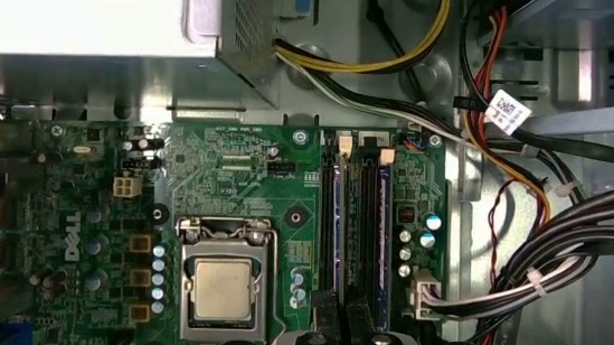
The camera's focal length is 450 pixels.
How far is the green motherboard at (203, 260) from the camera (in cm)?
24.3
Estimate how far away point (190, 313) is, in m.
0.233
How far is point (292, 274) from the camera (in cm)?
23.5
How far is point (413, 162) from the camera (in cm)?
23.9
